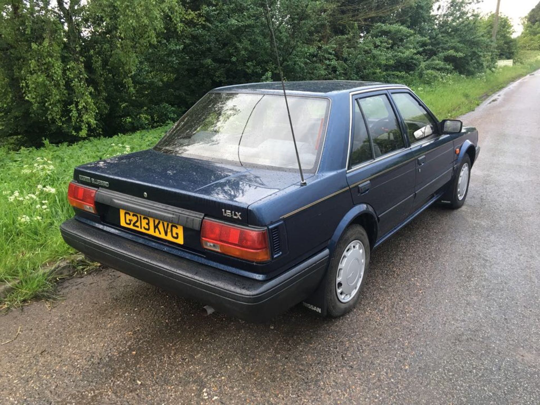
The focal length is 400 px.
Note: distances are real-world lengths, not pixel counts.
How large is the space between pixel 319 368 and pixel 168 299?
1.28 meters

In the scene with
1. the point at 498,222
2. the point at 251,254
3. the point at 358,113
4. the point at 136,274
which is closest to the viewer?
the point at 251,254

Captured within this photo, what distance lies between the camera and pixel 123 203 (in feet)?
8.18

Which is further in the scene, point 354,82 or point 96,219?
point 354,82

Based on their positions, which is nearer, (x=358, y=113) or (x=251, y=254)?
(x=251, y=254)

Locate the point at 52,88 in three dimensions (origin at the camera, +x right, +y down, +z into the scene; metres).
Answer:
(-3.93, -2.07, 7.15)

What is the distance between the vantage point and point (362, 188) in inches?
108

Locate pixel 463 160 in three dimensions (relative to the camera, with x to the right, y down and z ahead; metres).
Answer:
(2.30, -0.50, 4.71)

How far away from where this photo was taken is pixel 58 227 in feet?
12.5

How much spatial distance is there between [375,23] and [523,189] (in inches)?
554

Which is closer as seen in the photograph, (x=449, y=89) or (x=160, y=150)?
(x=160, y=150)

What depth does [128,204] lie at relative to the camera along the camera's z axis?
8.11 ft

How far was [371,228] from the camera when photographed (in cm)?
301

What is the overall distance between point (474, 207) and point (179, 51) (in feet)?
25.0

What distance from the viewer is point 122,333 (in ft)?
8.61

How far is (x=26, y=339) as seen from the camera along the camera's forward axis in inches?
102

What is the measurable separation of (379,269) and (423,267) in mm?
387

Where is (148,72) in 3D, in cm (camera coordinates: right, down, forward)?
(-292, -312, 950)

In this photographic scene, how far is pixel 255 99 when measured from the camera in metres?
2.97

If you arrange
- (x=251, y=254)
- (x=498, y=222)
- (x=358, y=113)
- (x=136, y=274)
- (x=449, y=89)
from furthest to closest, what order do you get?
(x=449, y=89), (x=498, y=222), (x=358, y=113), (x=136, y=274), (x=251, y=254)

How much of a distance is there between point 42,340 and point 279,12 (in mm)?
9832

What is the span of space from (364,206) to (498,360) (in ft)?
4.03

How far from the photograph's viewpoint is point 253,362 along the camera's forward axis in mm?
2379
